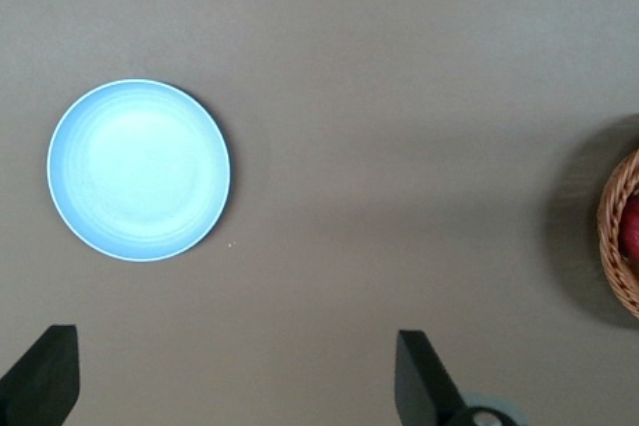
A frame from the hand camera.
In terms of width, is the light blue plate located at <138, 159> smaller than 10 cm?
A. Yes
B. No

B.

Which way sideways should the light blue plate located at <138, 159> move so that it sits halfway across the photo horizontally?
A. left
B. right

B.

